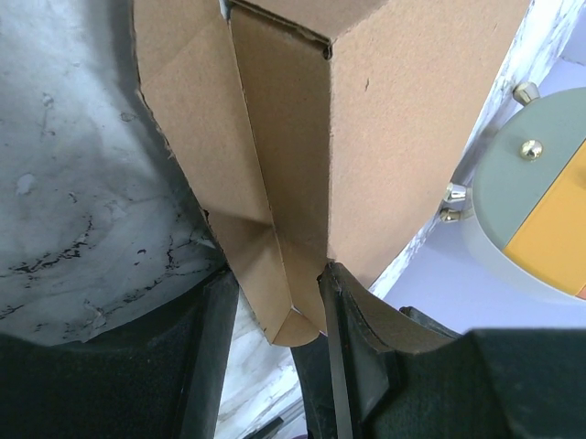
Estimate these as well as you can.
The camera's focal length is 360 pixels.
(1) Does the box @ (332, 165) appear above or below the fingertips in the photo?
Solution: Above.
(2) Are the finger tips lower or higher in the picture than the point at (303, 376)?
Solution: Higher.
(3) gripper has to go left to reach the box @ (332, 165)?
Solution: No.
